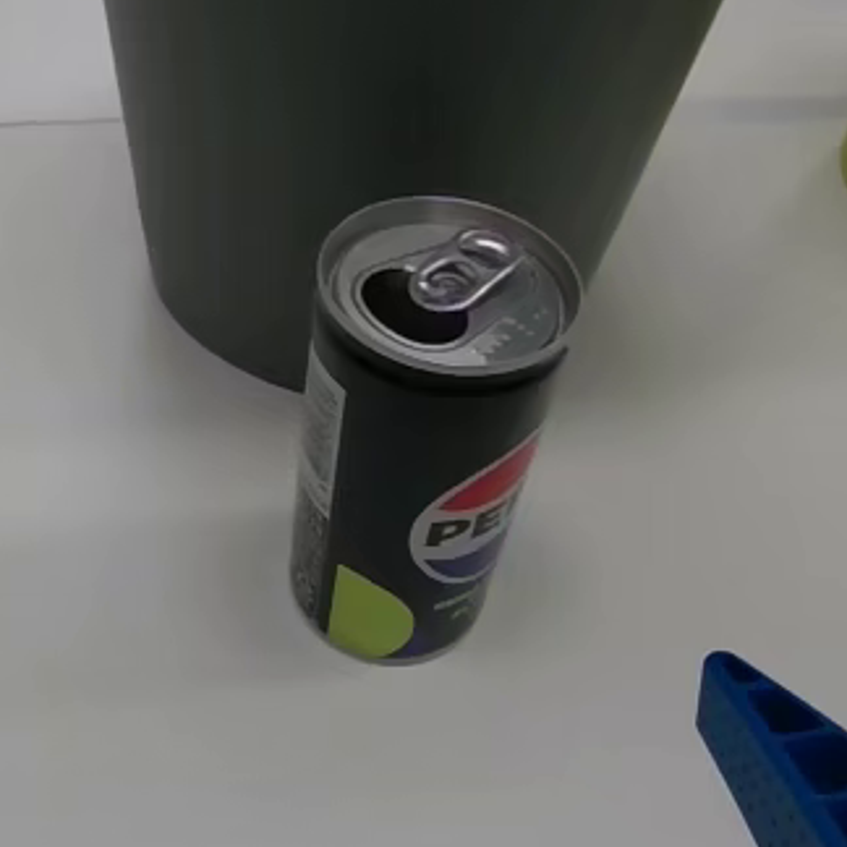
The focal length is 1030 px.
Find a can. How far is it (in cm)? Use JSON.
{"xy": [432, 359], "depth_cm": 19.1}
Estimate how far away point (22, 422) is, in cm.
30.7
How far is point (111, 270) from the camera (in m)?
0.356
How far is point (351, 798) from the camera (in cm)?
23.7
